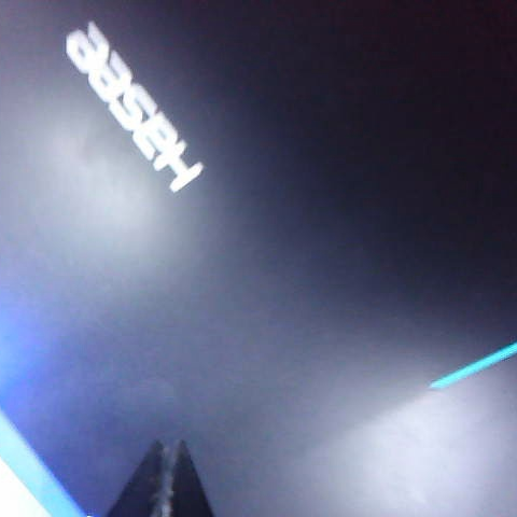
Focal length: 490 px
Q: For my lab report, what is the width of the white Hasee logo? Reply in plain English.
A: Roughly 1.8 centimeters.
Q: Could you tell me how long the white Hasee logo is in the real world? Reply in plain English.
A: I'd say 7.9 centimeters.
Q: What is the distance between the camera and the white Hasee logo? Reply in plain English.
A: 20.3 centimeters, roughly.
